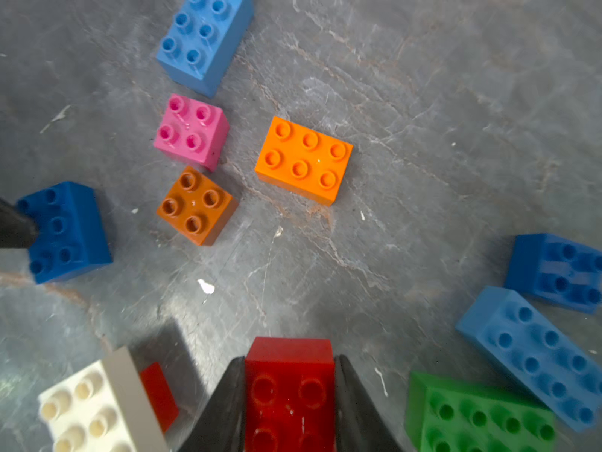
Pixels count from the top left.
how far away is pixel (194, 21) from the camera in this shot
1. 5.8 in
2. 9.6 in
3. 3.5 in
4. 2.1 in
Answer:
1
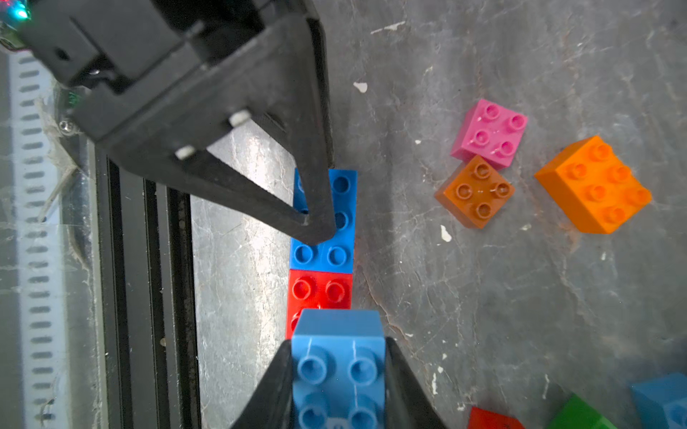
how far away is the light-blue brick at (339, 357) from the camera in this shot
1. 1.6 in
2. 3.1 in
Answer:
2
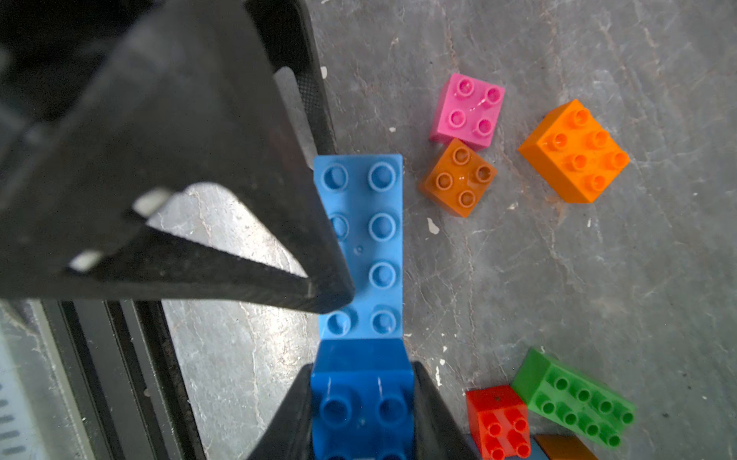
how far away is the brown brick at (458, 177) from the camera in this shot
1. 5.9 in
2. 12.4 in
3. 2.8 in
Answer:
1
